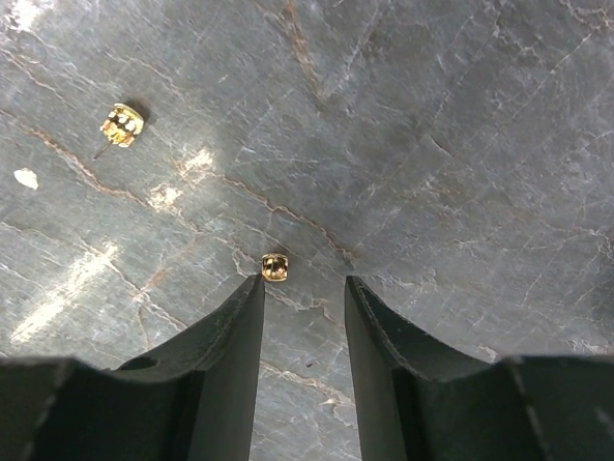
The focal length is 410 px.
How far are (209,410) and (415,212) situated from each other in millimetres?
100

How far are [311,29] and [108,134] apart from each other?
0.216 feet

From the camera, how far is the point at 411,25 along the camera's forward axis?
4.36 inches

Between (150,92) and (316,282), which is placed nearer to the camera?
(150,92)

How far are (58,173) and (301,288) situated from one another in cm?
9.3

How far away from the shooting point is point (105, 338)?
16.8 cm

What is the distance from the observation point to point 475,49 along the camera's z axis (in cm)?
11.5

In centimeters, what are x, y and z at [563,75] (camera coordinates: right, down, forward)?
(7.7, -4.7, 11.9)

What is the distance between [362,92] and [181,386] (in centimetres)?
9.6

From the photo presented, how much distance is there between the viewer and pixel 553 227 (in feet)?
0.49

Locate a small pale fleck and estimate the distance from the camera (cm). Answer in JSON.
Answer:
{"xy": [27, 177], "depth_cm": 12.9}

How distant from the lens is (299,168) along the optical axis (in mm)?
132

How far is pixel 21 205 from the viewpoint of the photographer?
13.5 centimetres

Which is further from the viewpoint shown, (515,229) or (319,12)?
(515,229)

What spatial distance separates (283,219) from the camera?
0.14 meters

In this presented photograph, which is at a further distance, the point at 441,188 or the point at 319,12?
the point at 441,188

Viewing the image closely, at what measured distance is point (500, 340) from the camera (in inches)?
7.08

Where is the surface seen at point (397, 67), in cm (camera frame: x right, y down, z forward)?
(2.6, -4.7, 11.6)
